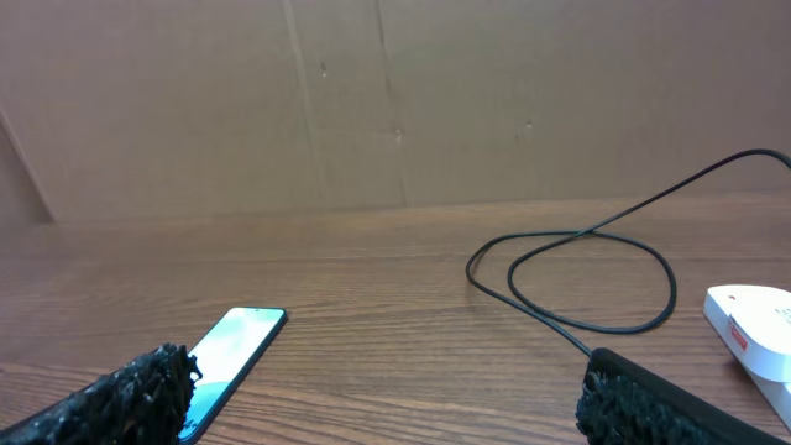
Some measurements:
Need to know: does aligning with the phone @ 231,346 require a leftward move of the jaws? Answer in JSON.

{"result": true}

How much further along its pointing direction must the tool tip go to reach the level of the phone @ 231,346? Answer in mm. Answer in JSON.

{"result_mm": 231}

